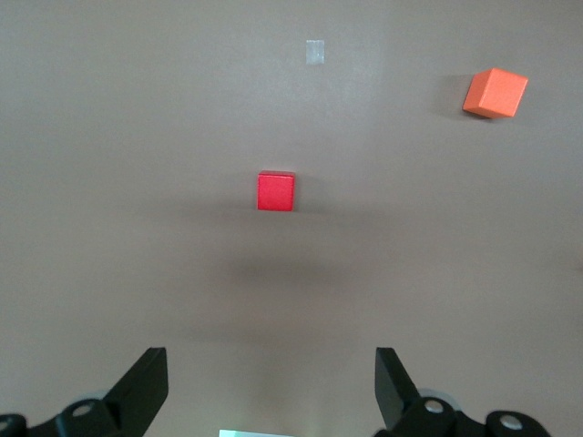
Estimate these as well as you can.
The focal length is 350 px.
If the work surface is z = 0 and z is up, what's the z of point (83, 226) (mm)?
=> 0 mm
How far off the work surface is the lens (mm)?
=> 516 mm
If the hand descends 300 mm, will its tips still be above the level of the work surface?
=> yes
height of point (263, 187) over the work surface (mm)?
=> 46 mm
